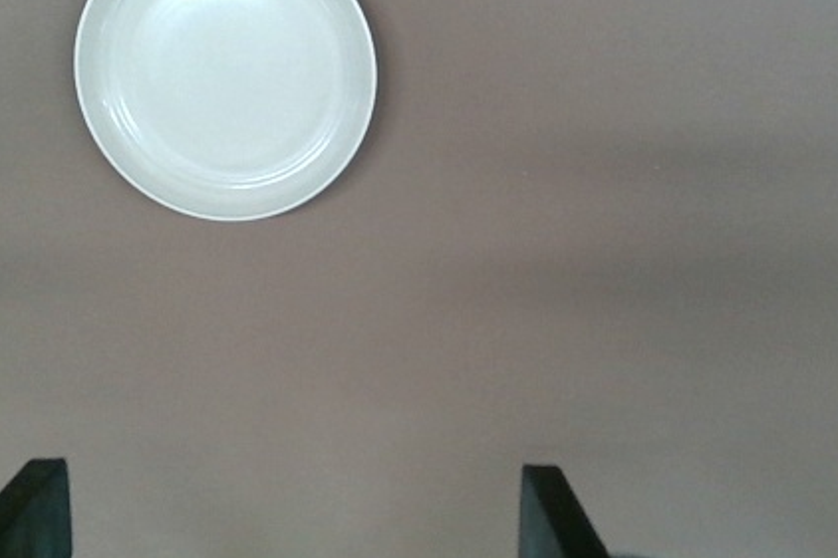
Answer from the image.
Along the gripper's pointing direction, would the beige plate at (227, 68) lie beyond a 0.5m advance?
no
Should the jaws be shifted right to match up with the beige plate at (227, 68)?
no
